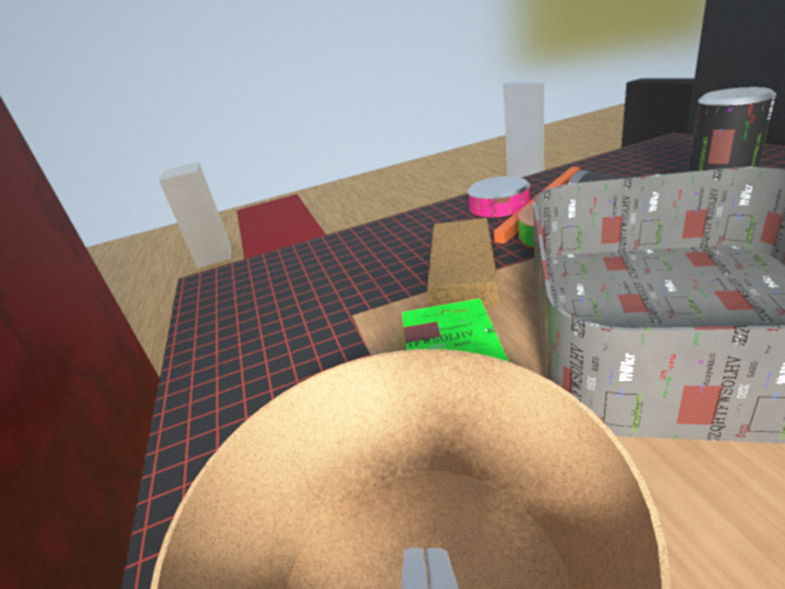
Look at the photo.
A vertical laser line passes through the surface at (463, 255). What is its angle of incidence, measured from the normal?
0°
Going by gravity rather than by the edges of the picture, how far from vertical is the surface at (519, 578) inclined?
90°
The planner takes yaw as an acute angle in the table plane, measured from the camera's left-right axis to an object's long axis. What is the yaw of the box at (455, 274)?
83°
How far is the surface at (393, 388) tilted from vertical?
13°
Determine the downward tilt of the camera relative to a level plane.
29°
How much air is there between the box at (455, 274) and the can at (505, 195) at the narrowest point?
2.2 inches
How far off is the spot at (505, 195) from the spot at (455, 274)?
8.1 inches
